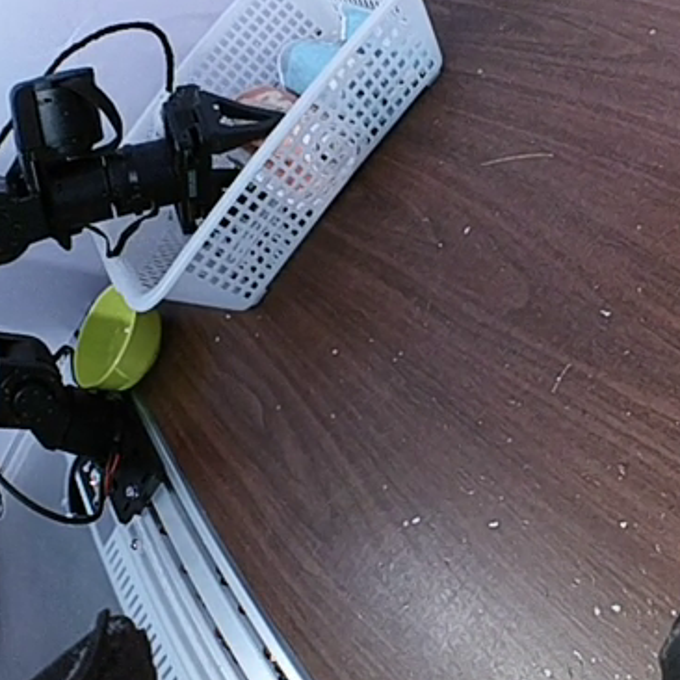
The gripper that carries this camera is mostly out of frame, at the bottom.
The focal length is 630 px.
[request] From the wrist camera, does the white basket at (225,264) show up left or right of the gripper?
[reply] Left.
[request] how much further does the gripper need to advance to be level with the white basket at (225,264)
[reply] Approximately 37.6 centimeters.
